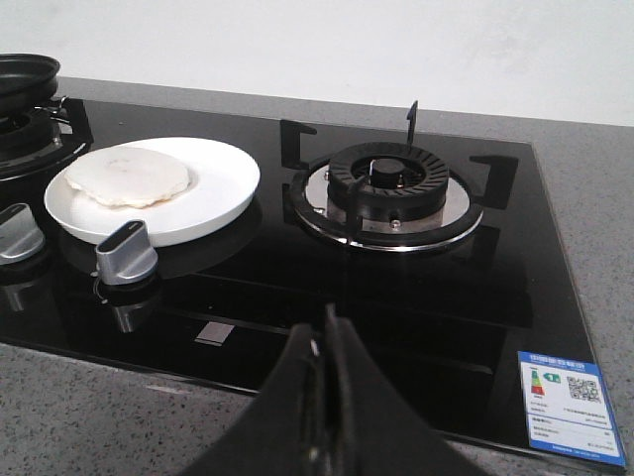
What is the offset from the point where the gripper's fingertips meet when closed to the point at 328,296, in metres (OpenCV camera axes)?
(0.007, 0.018, 0.233)

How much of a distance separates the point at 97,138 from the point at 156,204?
0.202 meters

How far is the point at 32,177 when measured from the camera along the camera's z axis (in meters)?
0.497

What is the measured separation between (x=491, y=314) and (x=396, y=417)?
0.284 m

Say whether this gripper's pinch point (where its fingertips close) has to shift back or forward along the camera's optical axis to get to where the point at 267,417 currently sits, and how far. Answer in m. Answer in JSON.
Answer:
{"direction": "back", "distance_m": 0.042}

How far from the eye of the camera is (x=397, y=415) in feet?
0.246

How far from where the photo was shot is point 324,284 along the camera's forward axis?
361 mm

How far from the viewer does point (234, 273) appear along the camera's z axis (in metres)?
0.370

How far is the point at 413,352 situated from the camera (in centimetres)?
30.6

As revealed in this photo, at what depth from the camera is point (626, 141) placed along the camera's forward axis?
599 mm

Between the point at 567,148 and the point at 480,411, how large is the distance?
41.8 cm

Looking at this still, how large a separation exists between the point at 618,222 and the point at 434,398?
0.287 metres

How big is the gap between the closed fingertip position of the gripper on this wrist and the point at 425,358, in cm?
20.3

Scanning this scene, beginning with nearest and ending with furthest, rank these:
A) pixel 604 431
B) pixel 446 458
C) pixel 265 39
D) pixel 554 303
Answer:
pixel 446 458 → pixel 604 431 → pixel 554 303 → pixel 265 39

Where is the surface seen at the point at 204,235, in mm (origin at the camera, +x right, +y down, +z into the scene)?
(-89, 7, 398)

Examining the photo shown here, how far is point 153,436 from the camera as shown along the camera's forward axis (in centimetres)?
26.4

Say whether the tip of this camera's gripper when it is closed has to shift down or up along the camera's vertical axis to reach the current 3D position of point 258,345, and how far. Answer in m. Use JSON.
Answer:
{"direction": "down", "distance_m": 0.044}

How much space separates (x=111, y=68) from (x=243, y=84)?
0.717 ft

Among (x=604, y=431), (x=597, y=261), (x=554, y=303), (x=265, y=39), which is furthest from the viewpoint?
(x=265, y=39)

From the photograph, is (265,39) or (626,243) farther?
(265,39)

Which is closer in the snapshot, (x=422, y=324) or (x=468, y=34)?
(x=422, y=324)

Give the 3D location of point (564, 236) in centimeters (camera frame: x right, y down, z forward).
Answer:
(21.8, 0.9, 42.8)

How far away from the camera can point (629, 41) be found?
1.889 feet

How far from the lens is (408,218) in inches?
16.37

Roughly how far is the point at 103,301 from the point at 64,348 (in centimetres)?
4.2

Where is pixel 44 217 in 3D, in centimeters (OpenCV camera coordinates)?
(-23.8, -0.8, 43.5)

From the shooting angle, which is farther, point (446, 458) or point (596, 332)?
point (596, 332)
